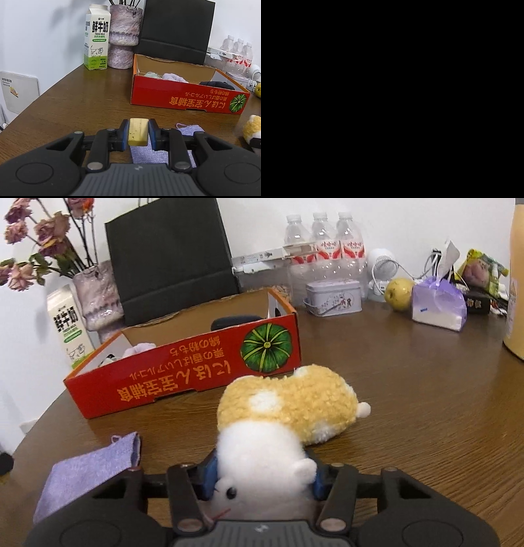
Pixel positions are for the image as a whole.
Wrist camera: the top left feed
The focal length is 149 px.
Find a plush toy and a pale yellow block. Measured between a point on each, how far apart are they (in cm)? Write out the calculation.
Plush toy: pixel (259, 126), depth: about 20.9 cm
Pale yellow block: pixel (138, 128), depth: about 12.6 cm
Gap in the image plane: about 23.8 cm
Depth gap = 20.9 - 12.6 = 8.3 cm
Distance = sqrt(gap in the image plane^2 + depth gap^2) = sqrt(23.8^2 + 8.3^2) = 25.2 cm
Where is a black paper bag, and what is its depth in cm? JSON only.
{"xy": [178, 26], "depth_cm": 48.6}
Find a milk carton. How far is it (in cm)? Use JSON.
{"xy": [97, 36], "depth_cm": 46.7}
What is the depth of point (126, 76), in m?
0.493
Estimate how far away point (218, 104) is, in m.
0.333
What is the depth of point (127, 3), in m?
0.566
